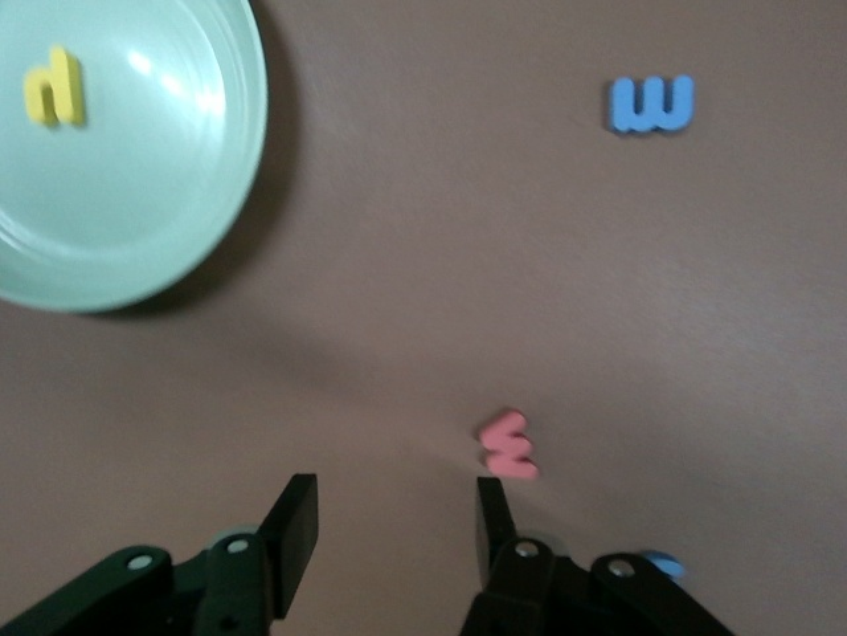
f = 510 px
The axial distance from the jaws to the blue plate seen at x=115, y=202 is 4.0 inches.
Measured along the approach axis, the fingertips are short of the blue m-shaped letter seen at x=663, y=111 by 3.5 inches.
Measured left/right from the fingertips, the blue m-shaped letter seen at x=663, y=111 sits 4.8 inches right.
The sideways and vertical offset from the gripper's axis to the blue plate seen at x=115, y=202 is 5.8 inches left and 4.5 inches up.
